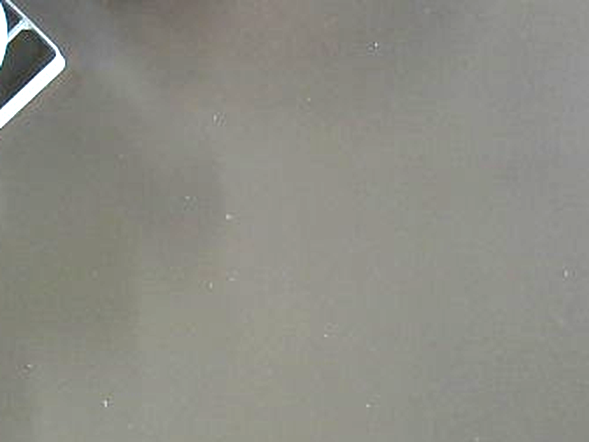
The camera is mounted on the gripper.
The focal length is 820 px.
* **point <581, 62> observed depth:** 43.4 cm
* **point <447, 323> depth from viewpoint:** 40.7 cm
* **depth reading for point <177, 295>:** 40.0 cm
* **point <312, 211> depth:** 41.2 cm
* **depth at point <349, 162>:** 41.7 cm
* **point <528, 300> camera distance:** 41.2 cm
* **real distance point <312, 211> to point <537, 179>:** 11.4 cm
